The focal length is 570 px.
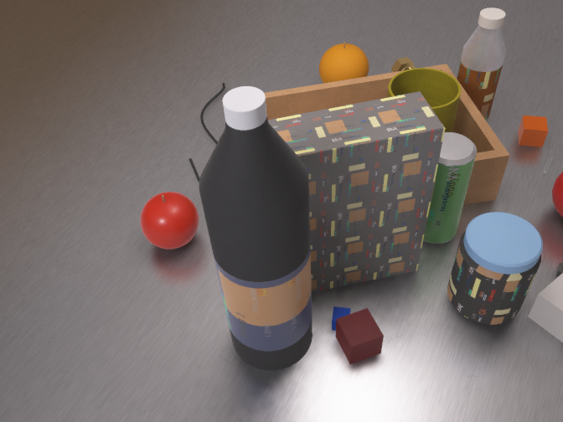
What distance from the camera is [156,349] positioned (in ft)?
2.035

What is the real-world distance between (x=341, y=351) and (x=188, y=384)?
0.535 ft

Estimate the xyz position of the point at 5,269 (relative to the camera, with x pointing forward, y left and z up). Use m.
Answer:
(0.708, 0.349, -0.074)

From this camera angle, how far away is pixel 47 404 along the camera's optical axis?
581 mm

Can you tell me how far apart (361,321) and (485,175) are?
25.5cm

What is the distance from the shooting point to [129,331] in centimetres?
63.8

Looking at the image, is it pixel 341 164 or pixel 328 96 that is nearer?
pixel 341 164

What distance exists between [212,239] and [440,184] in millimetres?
279

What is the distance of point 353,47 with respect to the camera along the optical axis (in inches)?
34.81

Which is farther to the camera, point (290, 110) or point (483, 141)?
point (290, 110)

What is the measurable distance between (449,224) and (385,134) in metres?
0.202

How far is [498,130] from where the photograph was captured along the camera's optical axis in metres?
0.839

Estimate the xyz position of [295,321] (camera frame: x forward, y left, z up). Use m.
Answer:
(0.547, -0.013, -0.105)

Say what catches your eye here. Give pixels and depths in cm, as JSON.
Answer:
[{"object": "box", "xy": [366, 185], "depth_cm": 55.4}, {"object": "bottle", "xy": [483, 60], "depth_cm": 75.6}]

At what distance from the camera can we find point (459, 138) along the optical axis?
0.628 metres

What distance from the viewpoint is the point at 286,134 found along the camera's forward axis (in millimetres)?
529

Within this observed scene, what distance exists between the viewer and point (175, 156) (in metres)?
0.839

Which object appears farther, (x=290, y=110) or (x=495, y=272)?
(x=290, y=110)
